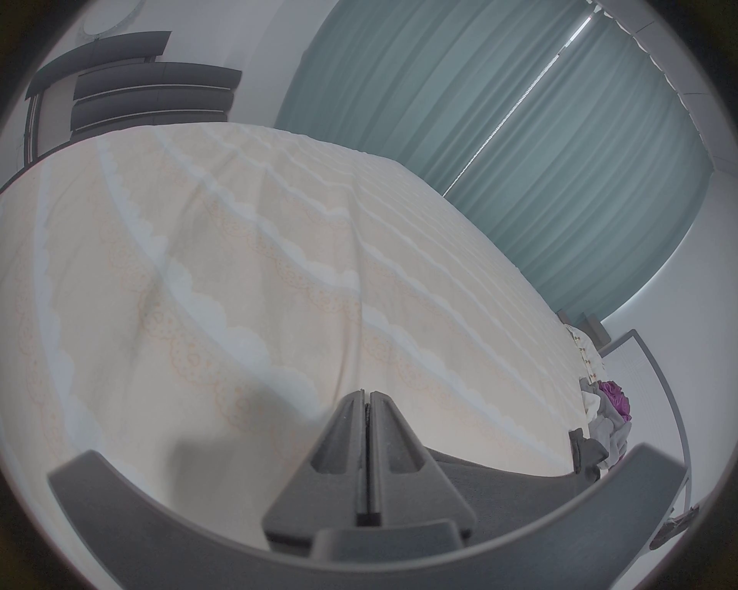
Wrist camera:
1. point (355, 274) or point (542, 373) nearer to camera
point (355, 274)
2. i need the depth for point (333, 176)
It's roughly 27.7 cm from the lens.
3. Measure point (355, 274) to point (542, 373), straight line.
The distance is about 36.0 cm.
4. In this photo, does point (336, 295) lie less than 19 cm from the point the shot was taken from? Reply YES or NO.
YES.
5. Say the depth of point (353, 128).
Looks like 126.0 cm.
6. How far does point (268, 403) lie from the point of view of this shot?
Approximately 7.3 cm.
